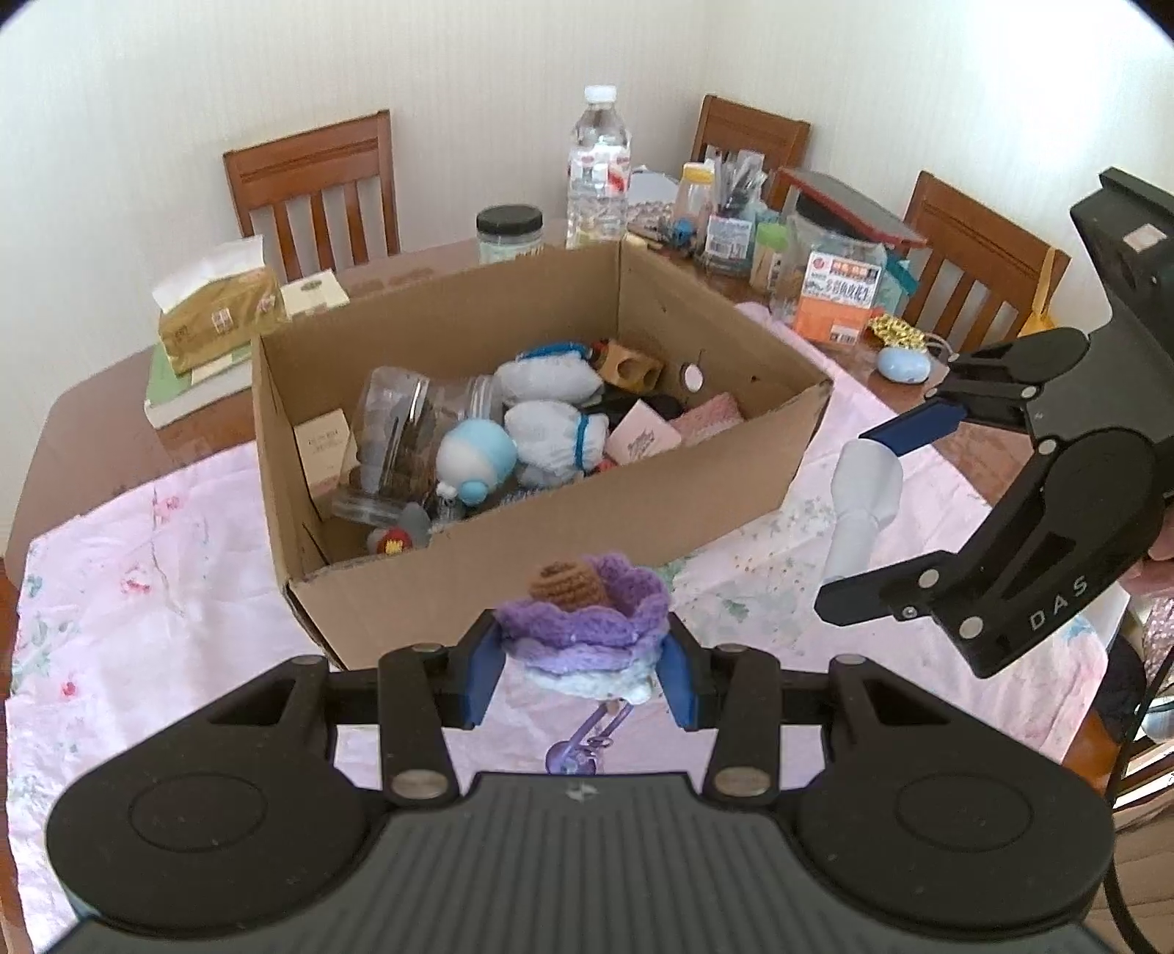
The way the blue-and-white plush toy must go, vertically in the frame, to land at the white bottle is up.
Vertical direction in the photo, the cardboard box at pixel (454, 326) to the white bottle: up.
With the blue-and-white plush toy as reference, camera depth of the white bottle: farther.
